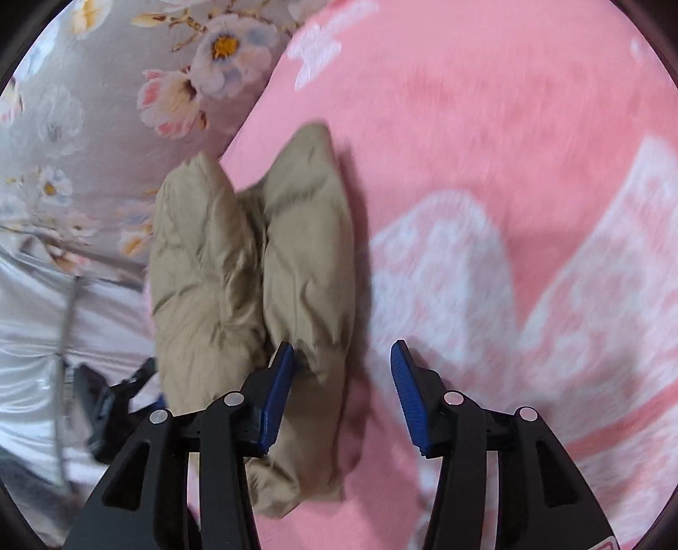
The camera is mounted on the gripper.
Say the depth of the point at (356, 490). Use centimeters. Approximately 12.4 centimeters
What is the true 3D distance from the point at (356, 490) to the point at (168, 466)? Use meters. Approximately 0.124 meters
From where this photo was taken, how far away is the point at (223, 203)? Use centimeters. Approximately 15.5 centimeters
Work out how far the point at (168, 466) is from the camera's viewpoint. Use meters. Approximately 0.046 meters
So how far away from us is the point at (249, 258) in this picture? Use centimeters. Approximately 15.6 centimeters
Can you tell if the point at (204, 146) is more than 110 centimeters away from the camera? No
